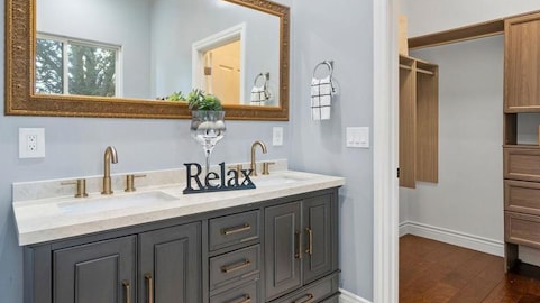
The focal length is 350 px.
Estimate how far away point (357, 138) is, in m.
2.230
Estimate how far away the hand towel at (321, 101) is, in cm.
233.5
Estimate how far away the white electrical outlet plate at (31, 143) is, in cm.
156.9
